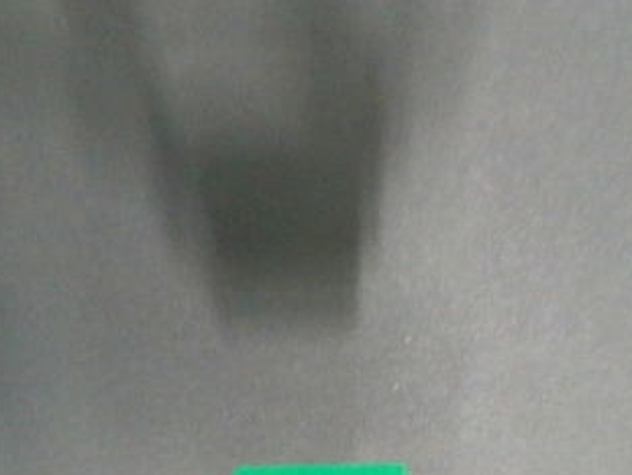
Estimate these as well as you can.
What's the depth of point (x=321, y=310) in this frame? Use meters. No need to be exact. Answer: 0.20
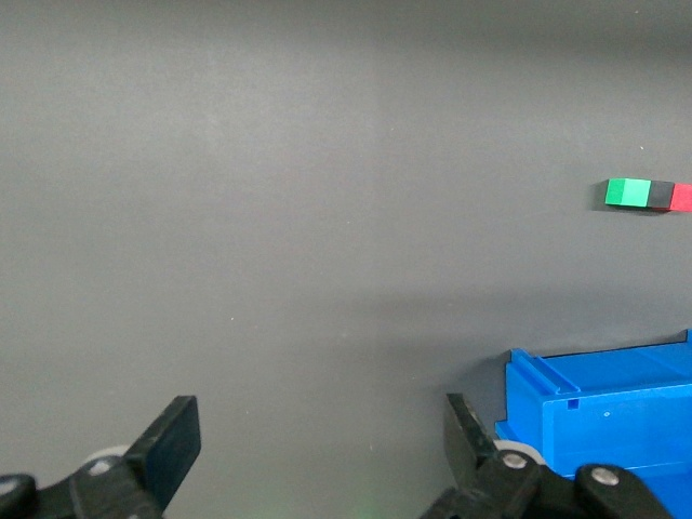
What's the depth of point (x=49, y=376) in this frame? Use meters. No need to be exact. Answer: 0.59
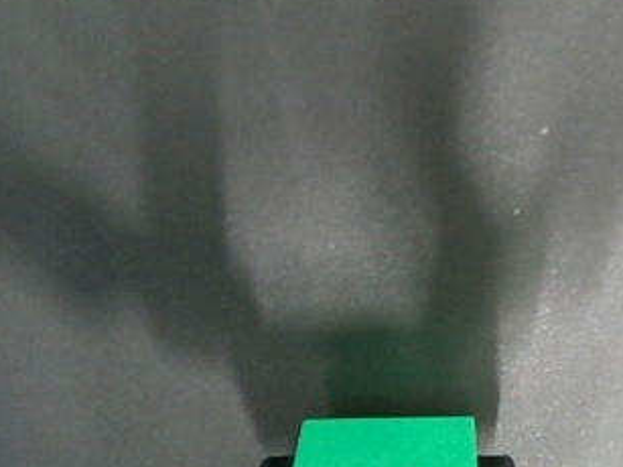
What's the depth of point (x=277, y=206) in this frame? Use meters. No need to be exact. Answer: 0.14
